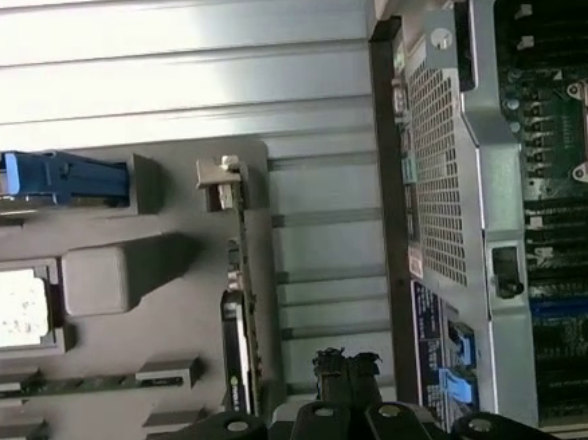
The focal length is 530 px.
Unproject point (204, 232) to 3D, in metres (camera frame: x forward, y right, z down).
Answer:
(0.369, -0.061, 0.009)

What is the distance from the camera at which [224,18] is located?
36.6 cm

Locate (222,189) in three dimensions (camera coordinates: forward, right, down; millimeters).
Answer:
(288, -39, -16)

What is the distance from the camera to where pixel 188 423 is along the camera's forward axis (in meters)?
0.352

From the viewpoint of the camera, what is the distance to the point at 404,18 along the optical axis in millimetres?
307

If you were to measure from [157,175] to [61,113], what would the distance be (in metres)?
0.083

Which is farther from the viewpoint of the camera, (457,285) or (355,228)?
(355,228)

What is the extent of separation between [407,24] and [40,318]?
0.980 ft

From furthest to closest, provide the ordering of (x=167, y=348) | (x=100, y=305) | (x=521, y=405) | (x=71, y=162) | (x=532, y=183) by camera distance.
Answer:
(x=167, y=348)
(x=532, y=183)
(x=71, y=162)
(x=100, y=305)
(x=521, y=405)

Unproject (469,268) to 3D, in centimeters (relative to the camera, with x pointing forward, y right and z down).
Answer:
(22.0, 7.4, 2.1)

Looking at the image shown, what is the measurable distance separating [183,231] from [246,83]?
11.1 centimetres

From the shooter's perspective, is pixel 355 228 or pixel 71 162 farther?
pixel 355 228

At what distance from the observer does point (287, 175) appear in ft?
1.210

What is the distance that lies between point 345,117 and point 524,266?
19.5cm

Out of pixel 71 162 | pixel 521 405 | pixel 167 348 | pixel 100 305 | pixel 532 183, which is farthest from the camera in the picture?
pixel 167 348

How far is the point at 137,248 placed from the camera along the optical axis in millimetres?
256

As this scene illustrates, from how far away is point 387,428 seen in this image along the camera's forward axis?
10.2cm

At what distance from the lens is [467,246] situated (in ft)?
0.719

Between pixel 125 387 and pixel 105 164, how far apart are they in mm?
147

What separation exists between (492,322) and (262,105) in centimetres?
22.7

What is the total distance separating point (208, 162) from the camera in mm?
244

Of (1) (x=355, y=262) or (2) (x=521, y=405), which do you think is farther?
(1) (x=355, y=262)

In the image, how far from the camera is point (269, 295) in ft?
1.205
